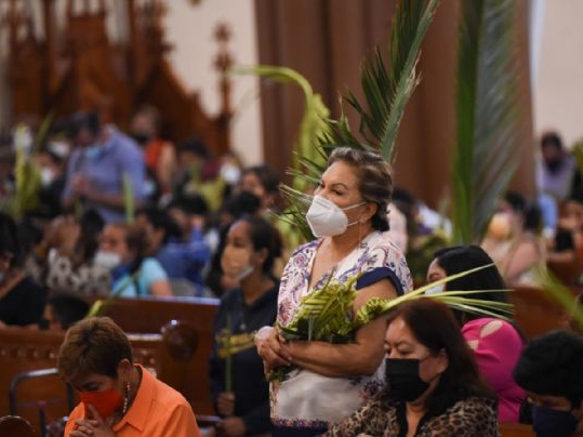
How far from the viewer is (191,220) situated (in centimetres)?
1846

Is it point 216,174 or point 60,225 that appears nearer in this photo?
point 60,225

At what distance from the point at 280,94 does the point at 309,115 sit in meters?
5.95

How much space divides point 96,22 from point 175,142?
186 centimetres

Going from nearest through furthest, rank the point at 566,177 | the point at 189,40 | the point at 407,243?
the point at 407,243 → the point at 566,177 → the point at 189,40

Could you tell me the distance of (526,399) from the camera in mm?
7798

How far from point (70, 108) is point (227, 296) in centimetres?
1921

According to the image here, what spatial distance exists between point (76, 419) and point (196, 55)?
21291mm

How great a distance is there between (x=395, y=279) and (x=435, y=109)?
938 centimetres

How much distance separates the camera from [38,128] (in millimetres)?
27102

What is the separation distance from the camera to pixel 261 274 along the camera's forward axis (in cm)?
1020

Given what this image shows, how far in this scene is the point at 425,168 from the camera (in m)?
17.2

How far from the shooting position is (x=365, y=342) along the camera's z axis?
754 centimetres

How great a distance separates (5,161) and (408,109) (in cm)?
625

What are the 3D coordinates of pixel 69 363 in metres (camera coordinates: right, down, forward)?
(-0.67, 0.44, 7.47)

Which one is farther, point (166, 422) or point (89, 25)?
point (89, 25)

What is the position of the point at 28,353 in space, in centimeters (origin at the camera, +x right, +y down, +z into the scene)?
(-114, 59, 1067)

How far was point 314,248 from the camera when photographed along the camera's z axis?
319 inches

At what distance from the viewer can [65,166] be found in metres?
22.7

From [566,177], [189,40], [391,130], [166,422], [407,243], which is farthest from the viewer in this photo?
[189,40]

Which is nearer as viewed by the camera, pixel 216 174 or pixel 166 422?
pixel 166 422

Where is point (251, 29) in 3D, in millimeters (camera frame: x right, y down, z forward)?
(-458, -2160, 28051)

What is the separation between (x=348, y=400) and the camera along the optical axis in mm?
7636
